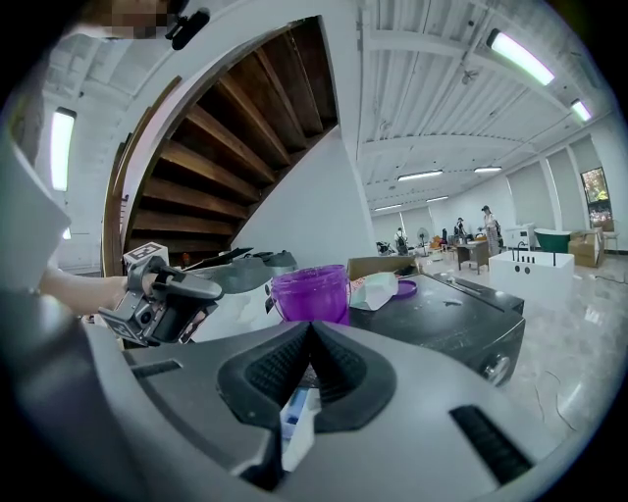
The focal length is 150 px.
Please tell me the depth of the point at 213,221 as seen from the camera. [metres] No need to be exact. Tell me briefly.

The point at 213,221 has a depth from the camera of 1.47 m.

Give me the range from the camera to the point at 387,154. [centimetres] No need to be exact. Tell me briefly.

From the lens, the point at 387,154 is about 236 cm away.

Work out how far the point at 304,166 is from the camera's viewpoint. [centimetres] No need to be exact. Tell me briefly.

The camera is separated from the point at 304,166 by 161 cm.

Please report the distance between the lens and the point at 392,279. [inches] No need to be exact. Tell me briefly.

The distance from the camera to the point at 392,279 is 19 in.

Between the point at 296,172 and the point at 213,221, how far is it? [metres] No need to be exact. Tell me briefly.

Measured in 3D, the distance from the point at 213,221 to the point at 296,172 is 1.11 m.

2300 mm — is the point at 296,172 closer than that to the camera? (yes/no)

Yes.

